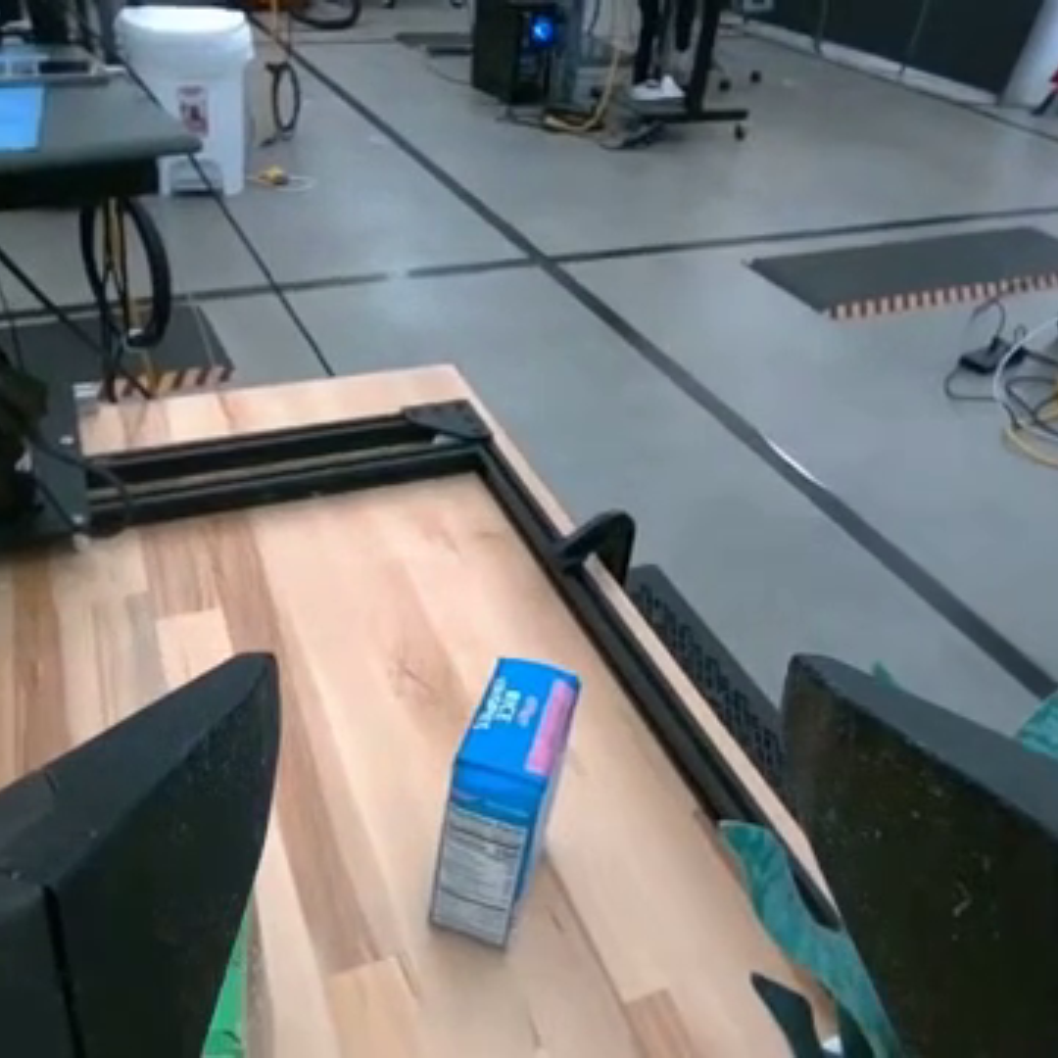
Width-wise, the blue cereal box located at 509,762 comes in at 40 mm.
